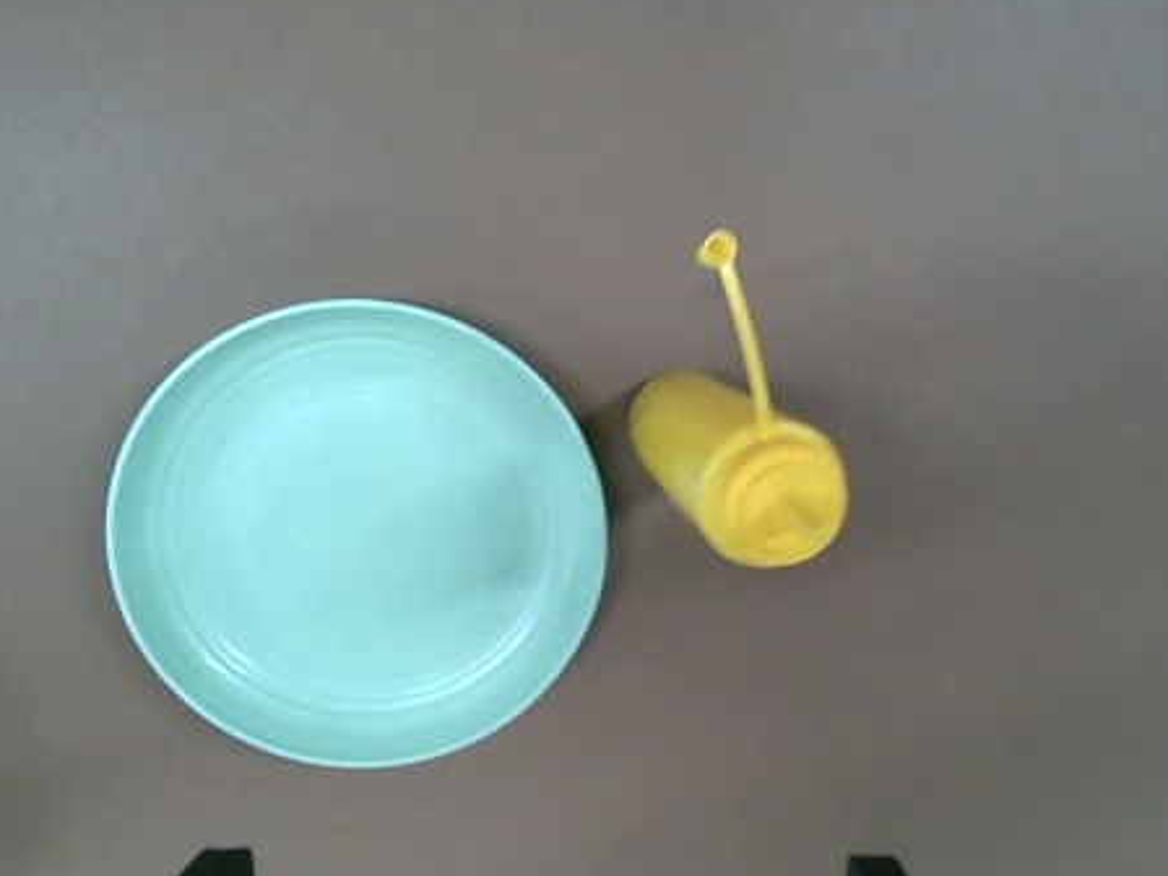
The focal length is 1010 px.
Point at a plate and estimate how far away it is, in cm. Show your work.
Location: (357, 505)
Edge pixels: (107, 532), (604, 532)
Size in the image = 604 - 107 = 497 px
Physical size ≈ 19.8 cm
Distance from the camera = focal length × physical size / size in the image = 1010 × 19.8 / 497 = 40.2 cm
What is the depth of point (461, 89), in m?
0.399
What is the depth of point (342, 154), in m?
0.398
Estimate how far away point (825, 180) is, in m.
0.433
